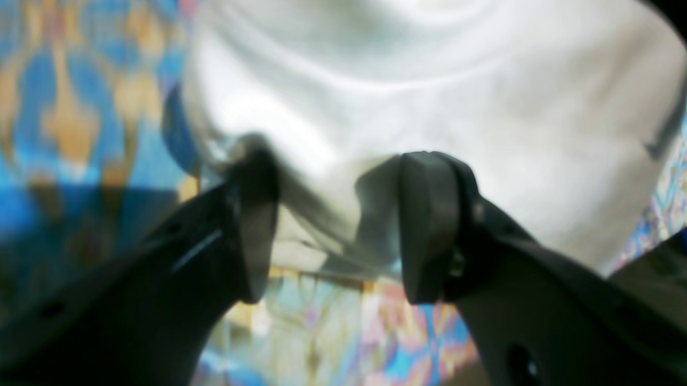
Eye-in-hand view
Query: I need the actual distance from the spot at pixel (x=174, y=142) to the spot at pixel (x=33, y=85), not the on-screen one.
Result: 32 mm
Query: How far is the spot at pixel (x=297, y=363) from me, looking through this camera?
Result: 128 mm
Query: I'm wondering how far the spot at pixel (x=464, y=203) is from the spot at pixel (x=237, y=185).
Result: 54 mm
